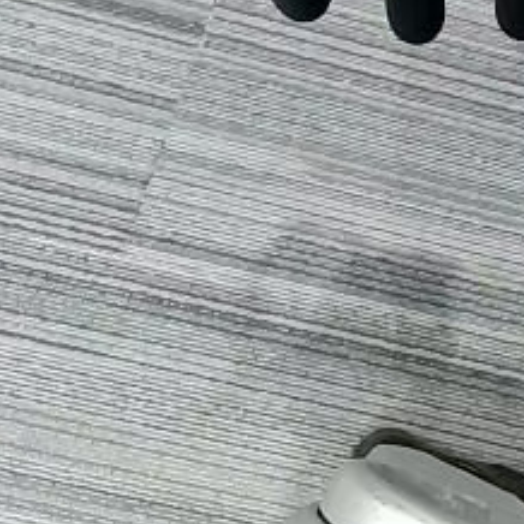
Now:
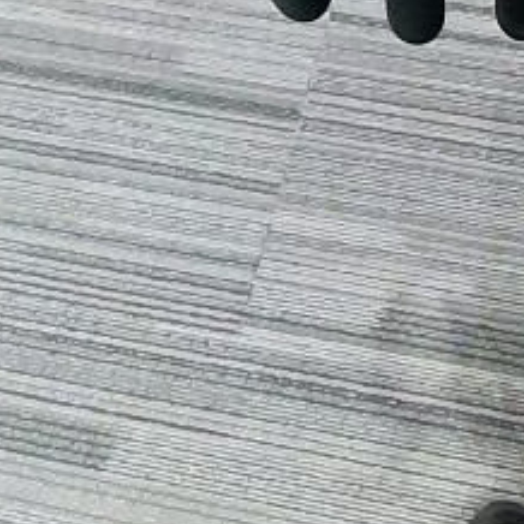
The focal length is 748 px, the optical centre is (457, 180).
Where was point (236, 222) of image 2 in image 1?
[126, 136]
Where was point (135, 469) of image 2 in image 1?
out of view
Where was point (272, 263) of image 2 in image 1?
[164, 181]
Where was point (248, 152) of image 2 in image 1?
[143, 64]
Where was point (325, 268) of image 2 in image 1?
[221, 190]
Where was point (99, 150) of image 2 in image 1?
out of view
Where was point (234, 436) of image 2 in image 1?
[111, 356]
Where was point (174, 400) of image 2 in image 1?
[46, 316]
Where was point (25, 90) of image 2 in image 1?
out of view
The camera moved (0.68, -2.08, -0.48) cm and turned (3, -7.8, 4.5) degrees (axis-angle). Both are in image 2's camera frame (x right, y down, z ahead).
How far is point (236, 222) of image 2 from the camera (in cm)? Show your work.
Same point in image 1: (126, 136)
Lens distortion: small
Corrected for the turn = (126, 136) rotated by (-3, 7.8, -4.5) degrees = (241, 197)
Shift in y = 197 - 222 = -25 px
Pixels from centre = 197 - 180 = 17 px
Depth = (focal length · move down - pixels from centre · move ahead) / shift = (748 · (-2.08) - 17 · (-0.48)) / (-25) = (-1555.84 - (-8.16)) / (-25) = -1547.68 / (-25) = 61.9 cm
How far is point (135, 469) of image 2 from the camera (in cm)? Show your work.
Same point in image 1: out of view, so can't triangulate
Estimated depth ≈ 56.1 cm
